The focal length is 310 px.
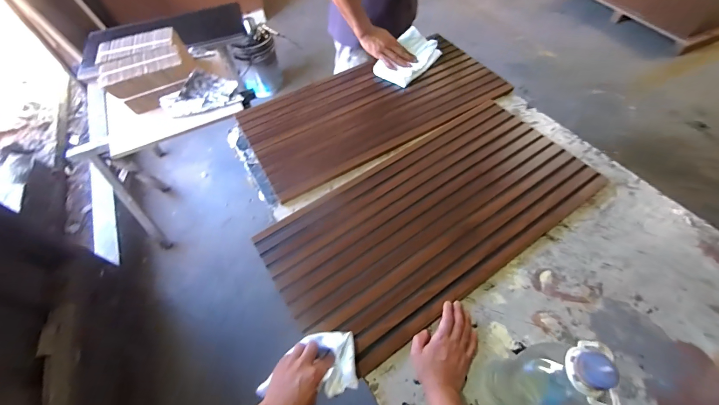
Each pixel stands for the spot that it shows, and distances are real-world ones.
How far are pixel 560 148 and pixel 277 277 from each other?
764 mm

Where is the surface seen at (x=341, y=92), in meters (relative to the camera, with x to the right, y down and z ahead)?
(-0.059, -0.352, 0.985)

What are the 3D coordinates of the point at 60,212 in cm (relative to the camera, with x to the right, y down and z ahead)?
(-192.3, 6.4, 197.5)

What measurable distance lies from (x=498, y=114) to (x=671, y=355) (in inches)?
25.11

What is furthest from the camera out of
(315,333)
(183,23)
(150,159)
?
(150,159)

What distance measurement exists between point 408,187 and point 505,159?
25.5cm

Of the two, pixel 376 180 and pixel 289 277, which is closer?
pixel 289 277

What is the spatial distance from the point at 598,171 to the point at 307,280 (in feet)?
2.42

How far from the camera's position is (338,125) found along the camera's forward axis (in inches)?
35.08

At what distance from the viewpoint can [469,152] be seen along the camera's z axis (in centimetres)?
78.7

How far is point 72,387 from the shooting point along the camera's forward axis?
93.7 cm

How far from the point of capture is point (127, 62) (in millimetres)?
1294

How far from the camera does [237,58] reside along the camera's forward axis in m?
2.01

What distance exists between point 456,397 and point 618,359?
316 mm

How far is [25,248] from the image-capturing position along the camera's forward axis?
3.740 ft

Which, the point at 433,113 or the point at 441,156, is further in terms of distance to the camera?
the point at 433,113

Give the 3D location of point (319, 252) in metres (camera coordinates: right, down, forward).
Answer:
(-0.088, 0.109, 0.677)

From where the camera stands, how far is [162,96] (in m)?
1.30

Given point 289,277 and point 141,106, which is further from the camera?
point 141,106

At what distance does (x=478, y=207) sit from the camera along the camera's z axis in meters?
0.69

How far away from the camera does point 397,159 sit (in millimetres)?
802

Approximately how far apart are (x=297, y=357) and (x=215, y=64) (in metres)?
1.61

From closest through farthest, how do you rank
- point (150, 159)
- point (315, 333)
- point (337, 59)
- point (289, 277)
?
point (315, 333)
point (289, 277)
point (337, 59)
point (150, 159)
